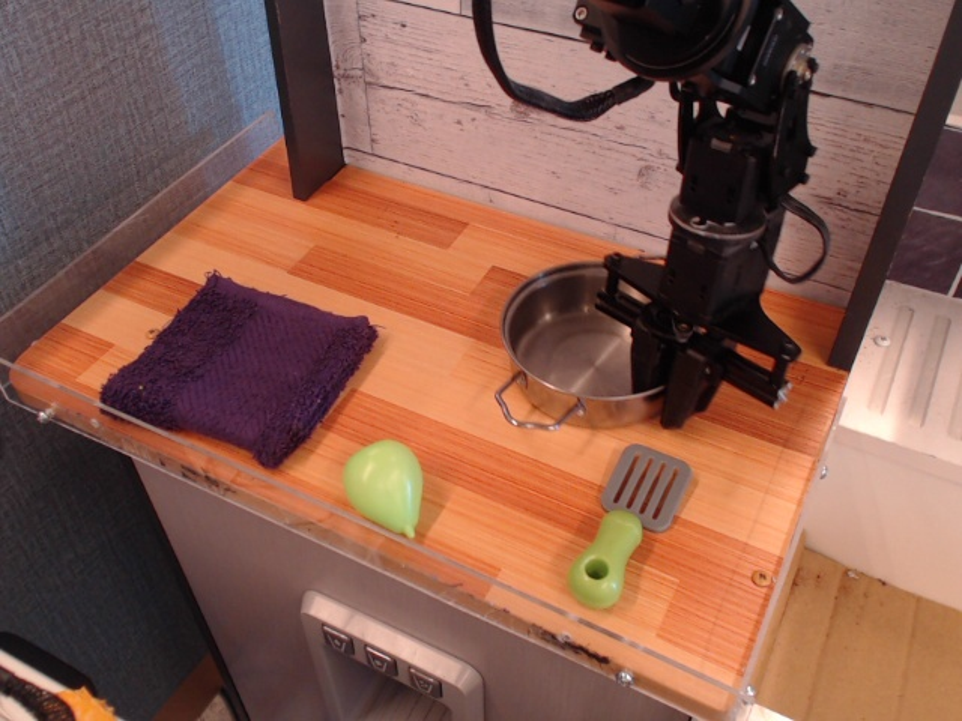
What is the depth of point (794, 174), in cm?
37.5
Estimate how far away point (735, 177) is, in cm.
36.2
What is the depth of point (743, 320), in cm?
40.1
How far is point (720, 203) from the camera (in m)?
0.371
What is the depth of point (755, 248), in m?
0.396
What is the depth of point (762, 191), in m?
0.370
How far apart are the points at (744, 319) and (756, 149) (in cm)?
8.0
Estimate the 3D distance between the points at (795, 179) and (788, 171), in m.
0.014
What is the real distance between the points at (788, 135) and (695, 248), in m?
0.061
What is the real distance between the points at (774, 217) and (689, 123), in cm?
5.9
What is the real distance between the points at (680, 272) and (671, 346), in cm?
4.3
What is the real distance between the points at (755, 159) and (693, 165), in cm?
2.6
